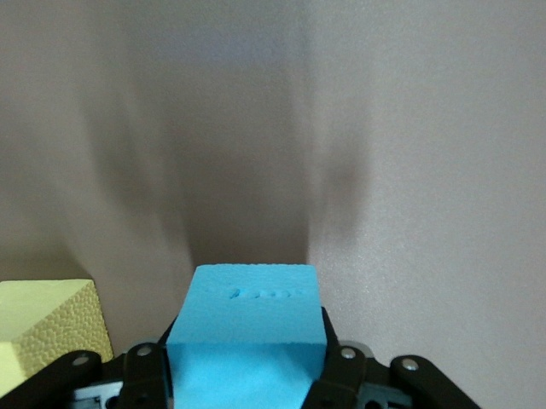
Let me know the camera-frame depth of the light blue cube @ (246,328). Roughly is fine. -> 12 cm.
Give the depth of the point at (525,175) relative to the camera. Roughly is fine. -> 16 cm.
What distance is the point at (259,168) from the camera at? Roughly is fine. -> 17 cm.
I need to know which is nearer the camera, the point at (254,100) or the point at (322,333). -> The point at (322,333).
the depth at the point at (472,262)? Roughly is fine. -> 18 cm.
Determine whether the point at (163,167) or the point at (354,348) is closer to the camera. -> The point at (354,348).
